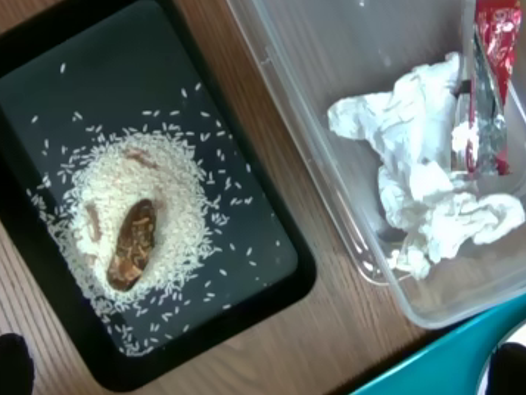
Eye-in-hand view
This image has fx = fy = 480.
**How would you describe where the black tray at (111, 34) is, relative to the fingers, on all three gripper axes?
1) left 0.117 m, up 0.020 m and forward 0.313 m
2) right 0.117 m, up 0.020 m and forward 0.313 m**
1

